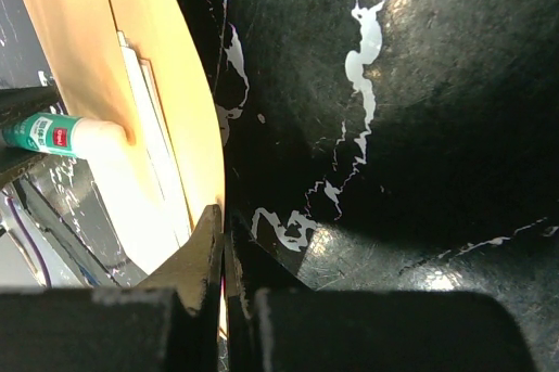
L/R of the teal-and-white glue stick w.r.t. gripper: left
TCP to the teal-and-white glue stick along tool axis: 5.0 cm
